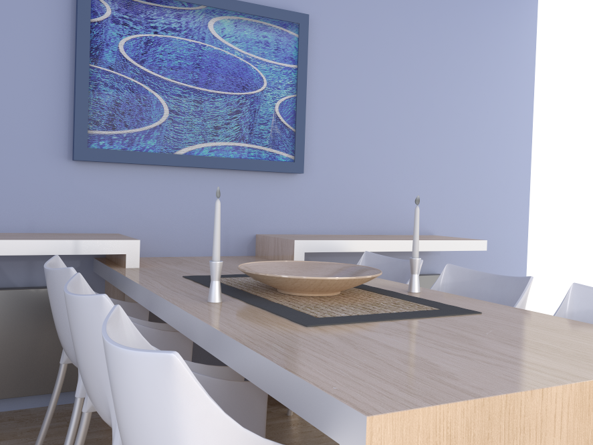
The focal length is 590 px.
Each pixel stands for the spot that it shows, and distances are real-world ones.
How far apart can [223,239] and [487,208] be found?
1.97 meters

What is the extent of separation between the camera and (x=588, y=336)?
1493 millimetres

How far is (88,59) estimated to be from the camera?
2.80 meters

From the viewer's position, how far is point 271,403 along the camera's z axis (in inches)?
119

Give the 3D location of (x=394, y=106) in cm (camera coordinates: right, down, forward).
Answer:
(62, -73, 375)

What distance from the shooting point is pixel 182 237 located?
3.14 meters

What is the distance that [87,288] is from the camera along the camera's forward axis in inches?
70.7

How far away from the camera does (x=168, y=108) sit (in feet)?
9.83

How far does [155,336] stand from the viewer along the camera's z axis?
1902 millimetres

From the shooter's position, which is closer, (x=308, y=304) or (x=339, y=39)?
(x=308, y=304)

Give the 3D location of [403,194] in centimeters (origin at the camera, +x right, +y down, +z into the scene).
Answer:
(69, -18, 382)

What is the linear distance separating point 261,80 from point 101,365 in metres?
2.13

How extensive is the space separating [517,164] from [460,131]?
58cm

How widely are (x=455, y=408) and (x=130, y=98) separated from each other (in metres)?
2.41

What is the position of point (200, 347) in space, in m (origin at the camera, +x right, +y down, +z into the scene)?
(-0.52, 0.68, 3.21)

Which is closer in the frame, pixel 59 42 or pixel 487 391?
pixel 487 391

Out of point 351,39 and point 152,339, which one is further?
point 351,39

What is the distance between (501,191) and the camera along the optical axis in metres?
4.23

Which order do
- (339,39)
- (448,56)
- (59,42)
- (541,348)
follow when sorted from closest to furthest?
(541,348) < (59,42) < (339,39) < (448,56)

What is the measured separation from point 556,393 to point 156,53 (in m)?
2.50

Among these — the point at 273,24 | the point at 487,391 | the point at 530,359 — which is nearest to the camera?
the point at 487,391

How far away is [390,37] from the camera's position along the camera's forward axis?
3717mm

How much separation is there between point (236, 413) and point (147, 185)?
6.05 feet
